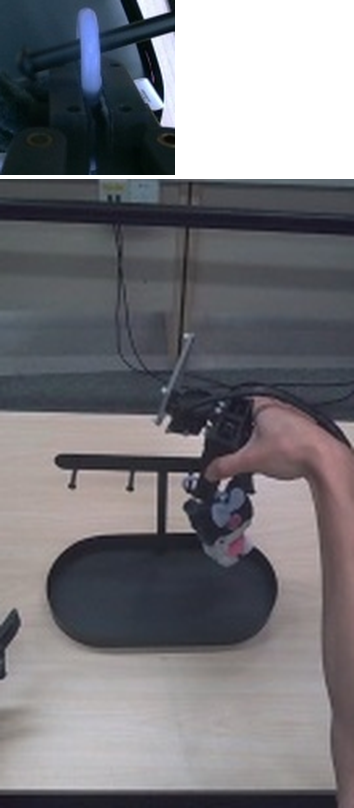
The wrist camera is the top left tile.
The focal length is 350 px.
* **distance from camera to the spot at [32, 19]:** 261 millimetres
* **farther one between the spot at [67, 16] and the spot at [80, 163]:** the spot at [67, 16]
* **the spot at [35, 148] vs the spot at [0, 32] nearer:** the spot at [35, 148]
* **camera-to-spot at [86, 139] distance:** 80 millimetres
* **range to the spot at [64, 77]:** 98 millimetres
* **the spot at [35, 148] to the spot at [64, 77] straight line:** 33 millimetres
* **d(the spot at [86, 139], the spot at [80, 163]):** 6 millimetres
